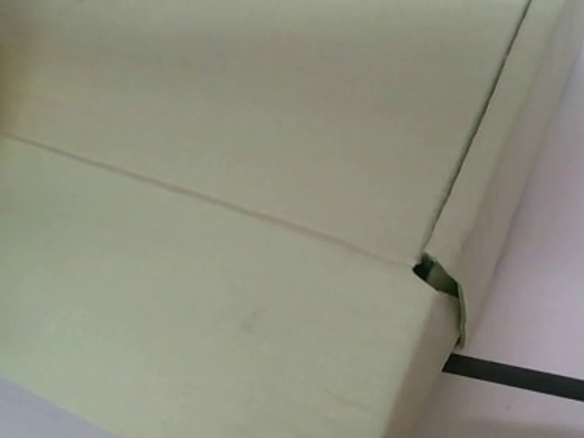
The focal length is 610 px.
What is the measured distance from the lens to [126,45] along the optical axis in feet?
0.411

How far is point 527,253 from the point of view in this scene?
0.402 feet

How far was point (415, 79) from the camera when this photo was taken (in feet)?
0.342

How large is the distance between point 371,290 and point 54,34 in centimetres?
8.7

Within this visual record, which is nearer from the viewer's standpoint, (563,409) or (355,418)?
(355,418)

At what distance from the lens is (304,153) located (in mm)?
106

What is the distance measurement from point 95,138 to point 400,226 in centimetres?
6.1

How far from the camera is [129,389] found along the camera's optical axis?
9.7 centimetres

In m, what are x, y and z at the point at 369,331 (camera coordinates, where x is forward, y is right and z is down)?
(0.090, 0.012, 0.017)

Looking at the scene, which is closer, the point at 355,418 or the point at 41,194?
the point at 355,418

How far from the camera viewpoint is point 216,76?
11.8cm

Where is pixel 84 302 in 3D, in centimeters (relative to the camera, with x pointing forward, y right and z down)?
(10.5, -3.6, 1.4)

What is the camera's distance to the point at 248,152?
10.9 centimetres

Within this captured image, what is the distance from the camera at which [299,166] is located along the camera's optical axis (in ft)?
0.344

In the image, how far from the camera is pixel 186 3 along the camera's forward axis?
0.126 m

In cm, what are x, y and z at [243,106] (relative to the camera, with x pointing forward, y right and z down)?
(11.4, -0.9, -2.0)

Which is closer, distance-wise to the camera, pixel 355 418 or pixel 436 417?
pixel 355 418

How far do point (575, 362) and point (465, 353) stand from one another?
0.065 feet

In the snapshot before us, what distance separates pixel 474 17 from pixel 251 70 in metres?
0.040
